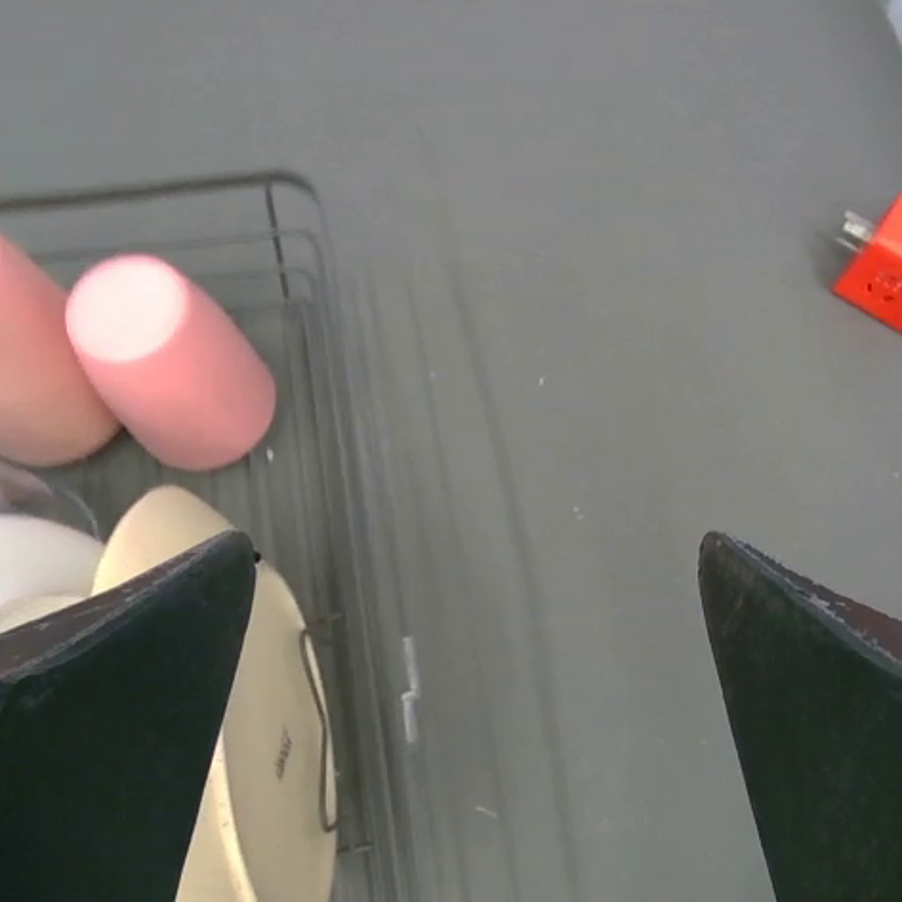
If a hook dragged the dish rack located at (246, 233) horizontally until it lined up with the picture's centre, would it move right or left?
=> right
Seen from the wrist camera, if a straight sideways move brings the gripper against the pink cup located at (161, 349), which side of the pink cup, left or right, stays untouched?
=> left
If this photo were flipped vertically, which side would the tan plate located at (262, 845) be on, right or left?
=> left
